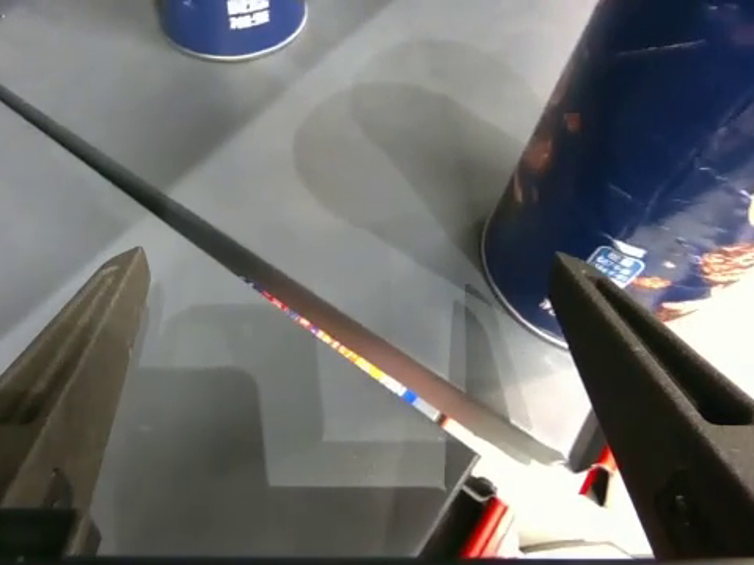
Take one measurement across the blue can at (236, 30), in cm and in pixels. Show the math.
Physical size ~ 5.9 cm
Edge pixels: (164, 30), (300, 30)
Apparent size = 300 - 164 = 136 px
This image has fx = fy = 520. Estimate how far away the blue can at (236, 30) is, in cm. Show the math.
Distance = focal length * physical size / apparent size = 520 * 5.9 / 136 = 22.6 cm
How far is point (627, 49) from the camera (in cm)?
9.5
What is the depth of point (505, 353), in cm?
15.6
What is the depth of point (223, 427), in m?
0.147
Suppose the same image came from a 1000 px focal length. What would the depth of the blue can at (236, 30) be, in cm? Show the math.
Distance = focal length * physical size / apparent size = 1000 * 5.9 / 136 = 43.4 cm
